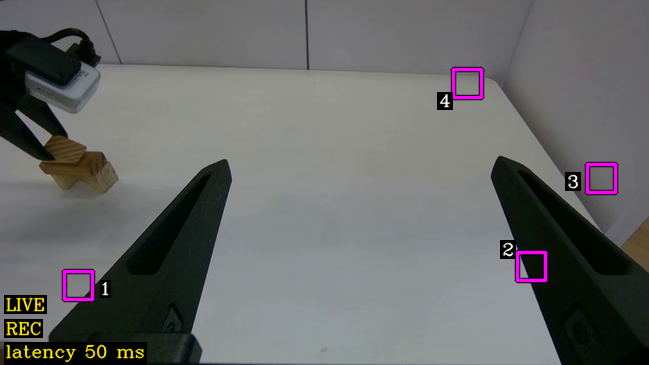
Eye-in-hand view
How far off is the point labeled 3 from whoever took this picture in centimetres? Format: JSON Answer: {"estimate_cm": 44.0}
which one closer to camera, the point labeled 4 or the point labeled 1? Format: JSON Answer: {"estimate": "point labeled 1"}
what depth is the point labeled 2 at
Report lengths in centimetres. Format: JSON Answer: {"estimate_cm": 10.1}
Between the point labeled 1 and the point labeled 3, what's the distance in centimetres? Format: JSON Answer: {"estimate_cm": 61.5}
